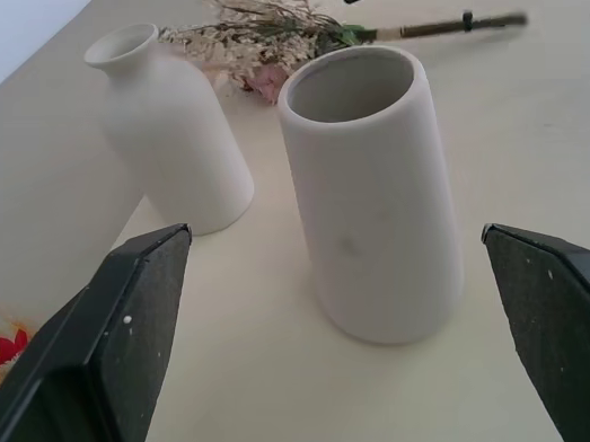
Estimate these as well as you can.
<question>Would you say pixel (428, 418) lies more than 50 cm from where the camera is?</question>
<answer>No.</answer>
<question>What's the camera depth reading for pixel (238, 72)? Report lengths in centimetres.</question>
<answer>43.2</answer>
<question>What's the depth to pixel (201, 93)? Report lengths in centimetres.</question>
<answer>28.1</answer>
